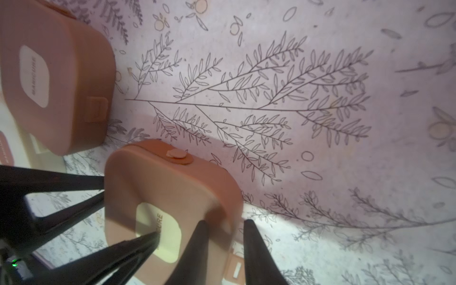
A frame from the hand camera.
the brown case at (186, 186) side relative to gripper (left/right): left
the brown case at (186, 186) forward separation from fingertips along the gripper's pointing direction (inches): 0.5
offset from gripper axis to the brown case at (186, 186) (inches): 1.0 left and 0.8 up
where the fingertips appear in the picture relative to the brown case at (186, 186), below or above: below
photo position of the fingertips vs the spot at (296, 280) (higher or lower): higher
